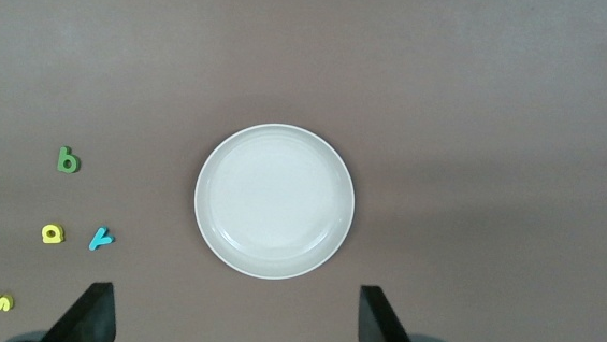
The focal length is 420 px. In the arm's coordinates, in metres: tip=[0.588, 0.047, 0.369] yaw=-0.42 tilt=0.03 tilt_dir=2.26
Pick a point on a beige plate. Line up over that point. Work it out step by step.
Beige plate: at (275, 200)
Spot straight below the gripper: (265, 161)
Gap right in the image ≈ 0.012 m
Gap up in the image ≈ -0.052 m
Image right, in the arm's axes = (cos(yaw), sin(yaw)) = (cos(-0.42), sin(-0.42)) = (0.913, -0.408)
Image up, in the arm's axes = (-sin(yaw), cos(yaw)) = (0.408, 0.913)
Move = gap right × image right + gap up × image up = 0.012 × (0.913, -0.408) + (-0.052) × (0.408, 0.913) = (-0.010, -0.052) m
Target = tip + move = (0.588, 0.047) + (-0.010, -0.052) = (0.578, -0.005) m
Length of the move = √((-0.010)² + (-0.052)²) = 0.053 m
Already lined up (within 0.02 m)? 0.053 ≥ 0.02, so no
